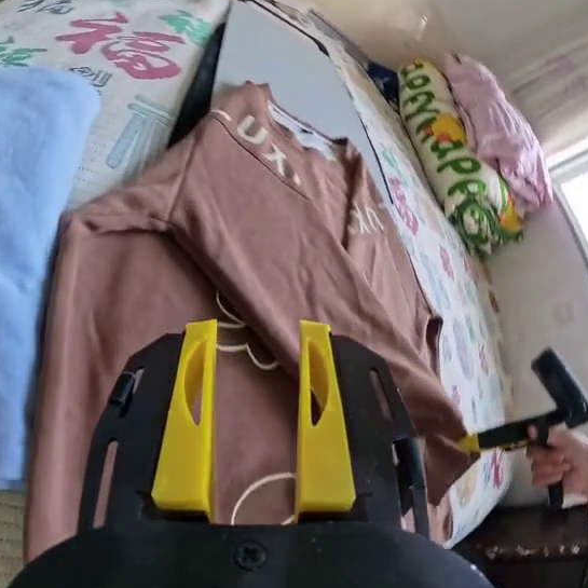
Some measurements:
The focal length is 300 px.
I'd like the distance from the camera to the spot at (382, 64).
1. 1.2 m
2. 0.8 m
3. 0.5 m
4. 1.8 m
4
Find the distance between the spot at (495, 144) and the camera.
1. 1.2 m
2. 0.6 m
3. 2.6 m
1
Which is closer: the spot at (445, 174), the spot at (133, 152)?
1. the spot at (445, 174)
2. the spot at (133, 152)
2
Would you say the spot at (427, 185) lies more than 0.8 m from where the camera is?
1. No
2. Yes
2
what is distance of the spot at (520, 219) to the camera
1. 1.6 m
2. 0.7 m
1
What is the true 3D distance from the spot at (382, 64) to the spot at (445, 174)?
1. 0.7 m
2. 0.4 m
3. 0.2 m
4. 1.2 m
4
